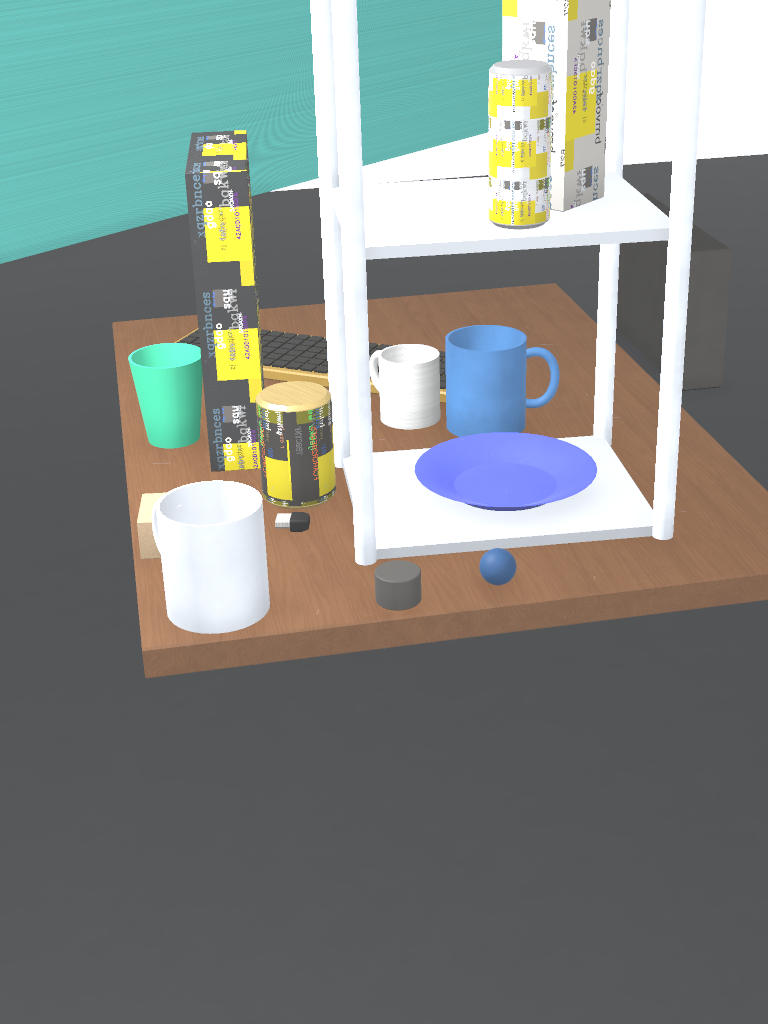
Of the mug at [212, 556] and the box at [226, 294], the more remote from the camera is the box.
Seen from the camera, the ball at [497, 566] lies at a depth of 1.3 m.
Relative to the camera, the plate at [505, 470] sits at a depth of 1.5 m.
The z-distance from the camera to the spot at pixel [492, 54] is 6.7 m.
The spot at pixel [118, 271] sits 5.0 m from the camera.
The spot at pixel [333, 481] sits 1.5 m from the camera.
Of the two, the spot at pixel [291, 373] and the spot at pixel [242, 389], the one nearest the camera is the spot at pixel [242, 389].
